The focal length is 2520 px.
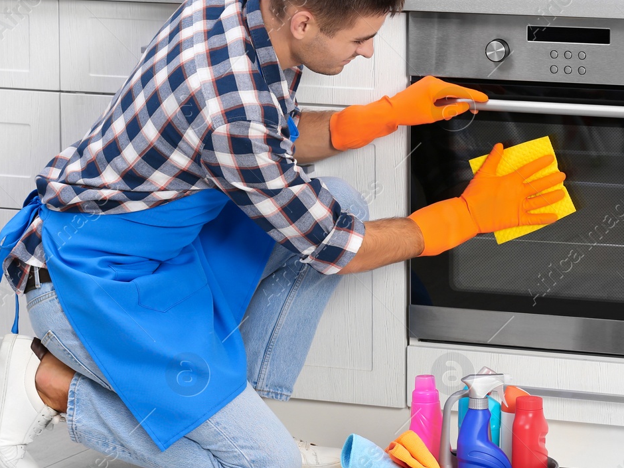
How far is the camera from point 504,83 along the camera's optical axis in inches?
173

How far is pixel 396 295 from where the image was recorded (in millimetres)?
4643

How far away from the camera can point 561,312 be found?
4494 mm

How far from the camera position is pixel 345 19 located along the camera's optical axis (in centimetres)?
382

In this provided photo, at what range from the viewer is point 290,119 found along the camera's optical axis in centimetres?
436

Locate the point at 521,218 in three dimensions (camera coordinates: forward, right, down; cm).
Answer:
(437, 36, -3)

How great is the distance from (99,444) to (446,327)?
0.69 metres

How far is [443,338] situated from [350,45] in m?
0.90

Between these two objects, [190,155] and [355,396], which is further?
[355,396]

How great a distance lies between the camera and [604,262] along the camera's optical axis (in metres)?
4.41

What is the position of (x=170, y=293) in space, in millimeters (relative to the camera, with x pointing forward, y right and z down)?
(4272, -239, 100)

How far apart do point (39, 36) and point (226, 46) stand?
1.02m

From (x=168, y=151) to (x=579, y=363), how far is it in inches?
36.4

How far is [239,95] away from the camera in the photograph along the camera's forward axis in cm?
388

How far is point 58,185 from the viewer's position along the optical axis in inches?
168

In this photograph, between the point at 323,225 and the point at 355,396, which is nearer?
the point at 323,225

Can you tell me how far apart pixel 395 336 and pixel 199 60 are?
0.94 meters

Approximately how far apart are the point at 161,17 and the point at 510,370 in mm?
921

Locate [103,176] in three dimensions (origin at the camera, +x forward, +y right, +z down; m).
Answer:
(4.16, -0.34, -0.10)

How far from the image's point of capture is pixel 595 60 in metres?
4.24
